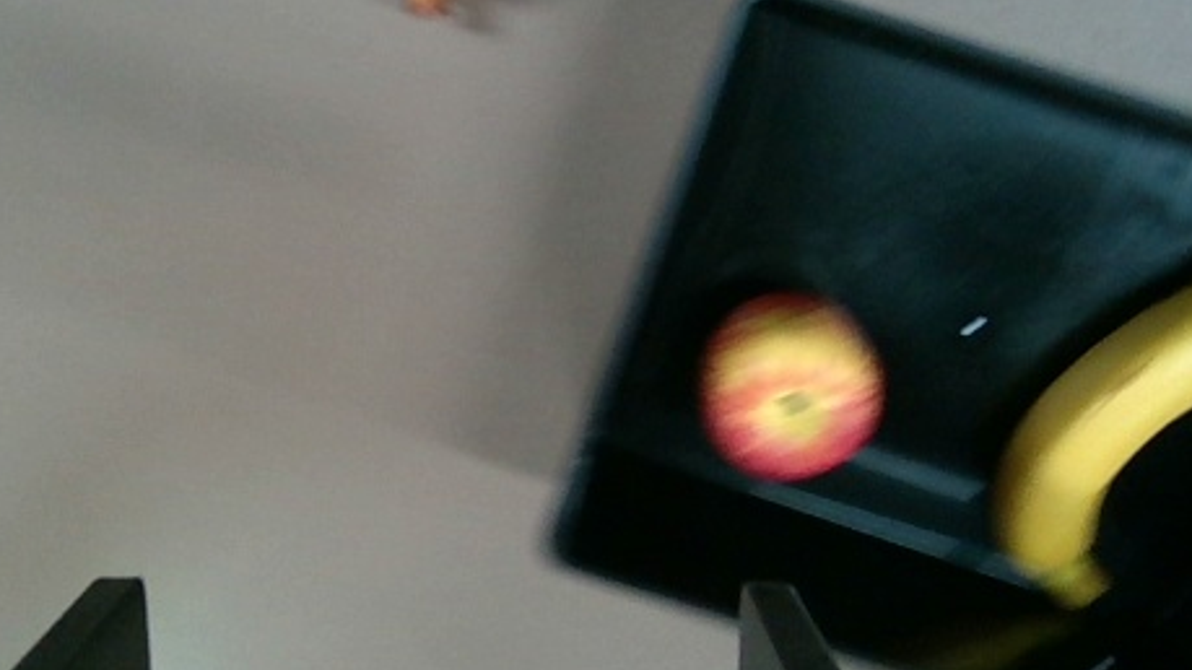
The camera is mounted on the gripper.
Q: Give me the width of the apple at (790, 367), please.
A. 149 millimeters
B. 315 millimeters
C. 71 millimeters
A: C. 71 millimeters
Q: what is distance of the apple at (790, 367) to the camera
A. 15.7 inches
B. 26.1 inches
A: A. 15.7 inches
